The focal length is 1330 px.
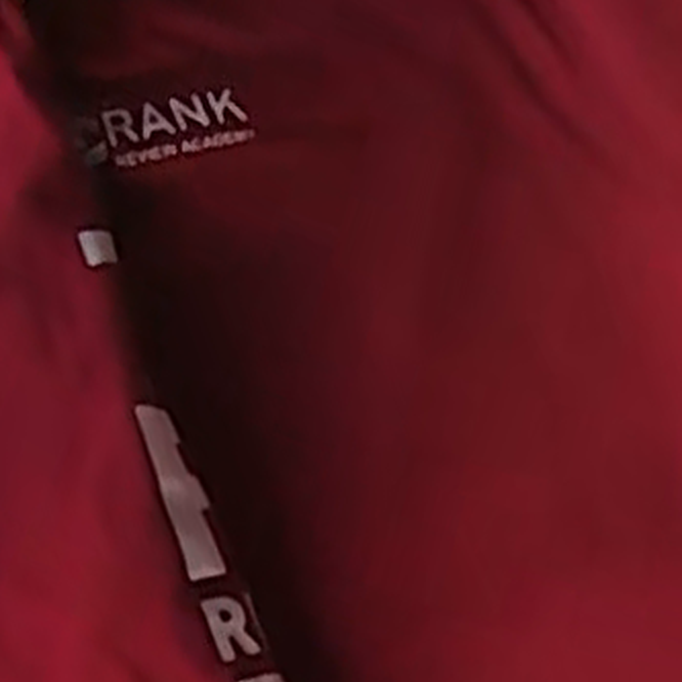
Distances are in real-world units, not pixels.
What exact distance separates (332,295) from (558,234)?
0.104m

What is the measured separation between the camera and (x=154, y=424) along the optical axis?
1.588 feet

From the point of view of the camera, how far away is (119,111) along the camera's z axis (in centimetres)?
55.5

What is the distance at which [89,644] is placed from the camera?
451 millimetres

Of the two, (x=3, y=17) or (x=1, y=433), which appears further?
(x=3, y=17)

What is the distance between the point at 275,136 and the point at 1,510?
0.653 ft

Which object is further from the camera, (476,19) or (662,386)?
(476,19)

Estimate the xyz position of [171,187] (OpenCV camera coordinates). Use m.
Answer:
(-0.072, -0.065, 0.557)

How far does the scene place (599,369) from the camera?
55.3 centimetres

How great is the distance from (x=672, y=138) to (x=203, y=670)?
31.4cm

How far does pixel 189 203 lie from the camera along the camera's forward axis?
1.830 ft

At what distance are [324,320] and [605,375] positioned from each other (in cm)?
11.5

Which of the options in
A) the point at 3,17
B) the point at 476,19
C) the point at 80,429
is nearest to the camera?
the point at 80,429

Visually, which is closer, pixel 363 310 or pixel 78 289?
pixel 78 289

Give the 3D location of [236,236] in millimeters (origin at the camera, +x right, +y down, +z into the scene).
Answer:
(-44, -44, 559)

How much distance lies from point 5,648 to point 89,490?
59 millimetres

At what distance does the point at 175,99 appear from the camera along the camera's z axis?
0.562 metres

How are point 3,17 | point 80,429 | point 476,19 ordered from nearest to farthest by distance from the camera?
point 80,429
point 3,17
point 476,19

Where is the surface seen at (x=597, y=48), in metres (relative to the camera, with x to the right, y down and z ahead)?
(0.119, -0.136, 0.621)

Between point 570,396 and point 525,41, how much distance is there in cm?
17.8

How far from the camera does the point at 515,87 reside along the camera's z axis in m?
0.611

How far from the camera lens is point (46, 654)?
1.480 ft

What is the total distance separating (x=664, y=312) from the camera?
561mm
